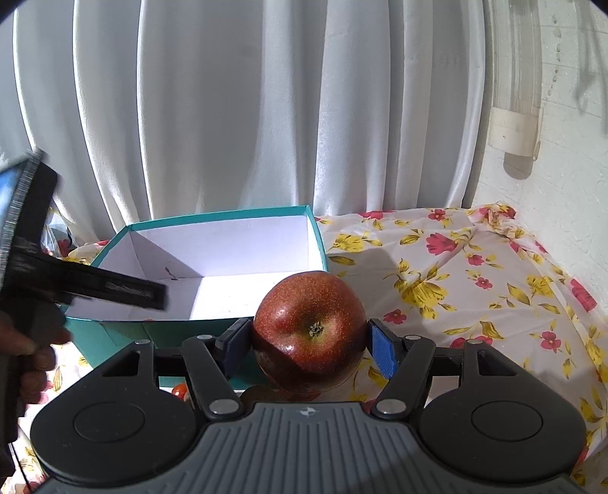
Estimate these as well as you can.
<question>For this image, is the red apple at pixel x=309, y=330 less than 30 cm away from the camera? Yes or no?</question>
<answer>yes</answer>
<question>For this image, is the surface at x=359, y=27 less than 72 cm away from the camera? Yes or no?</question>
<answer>yes</answer>
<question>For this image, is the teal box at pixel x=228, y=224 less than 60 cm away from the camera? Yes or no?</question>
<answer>yes</answer>
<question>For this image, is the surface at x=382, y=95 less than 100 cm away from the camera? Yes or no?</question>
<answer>yes</answer>
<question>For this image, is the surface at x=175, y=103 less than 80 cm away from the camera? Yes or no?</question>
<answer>yes</answer>
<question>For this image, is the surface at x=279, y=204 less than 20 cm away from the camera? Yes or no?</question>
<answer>no</answer>
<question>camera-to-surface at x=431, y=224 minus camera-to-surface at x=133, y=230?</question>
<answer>I'd say 17.6 cm.</answer>
